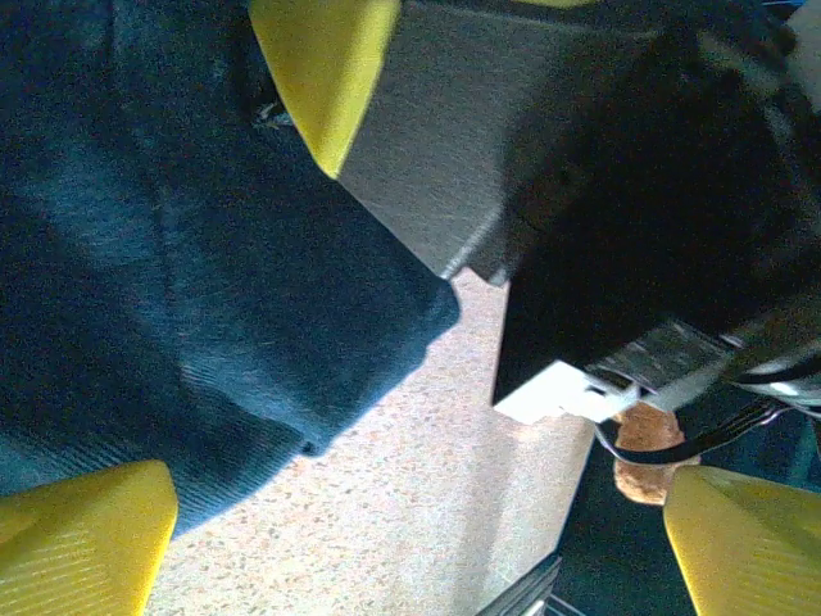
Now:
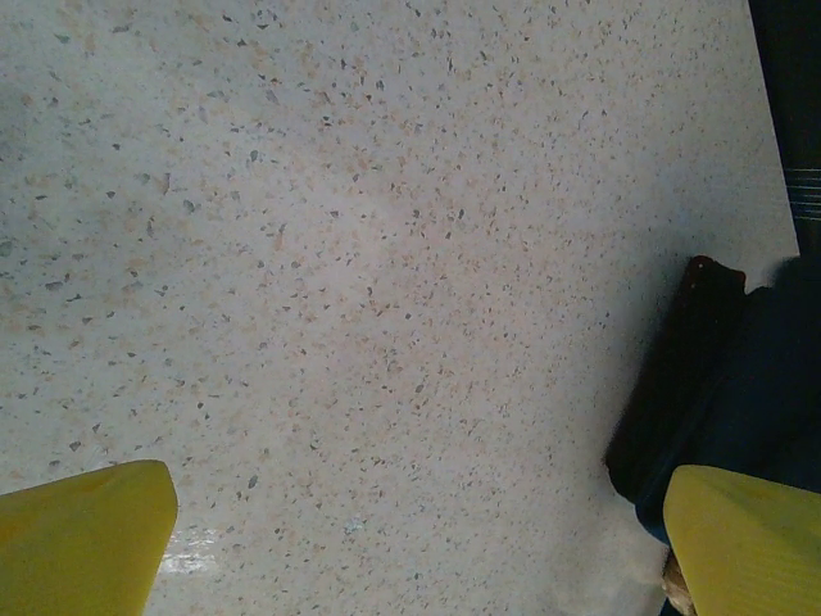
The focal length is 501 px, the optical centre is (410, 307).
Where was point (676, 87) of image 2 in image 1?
out of view
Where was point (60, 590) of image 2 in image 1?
on the gripper
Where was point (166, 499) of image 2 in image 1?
on the gripper
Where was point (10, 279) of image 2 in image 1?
out of view
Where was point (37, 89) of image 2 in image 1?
out of view
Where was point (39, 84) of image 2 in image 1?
out of view
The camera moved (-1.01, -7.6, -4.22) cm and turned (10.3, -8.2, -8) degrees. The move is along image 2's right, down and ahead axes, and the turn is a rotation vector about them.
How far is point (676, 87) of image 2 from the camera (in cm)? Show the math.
Same point in image 1: out of view, so can't triangulate
Depth by eye ≈ 32.5 cm
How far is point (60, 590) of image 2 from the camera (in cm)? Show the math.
Same point in image 1: it moves with the camera, so can't triangulate
Depth by eye ≈ 6.6 cm
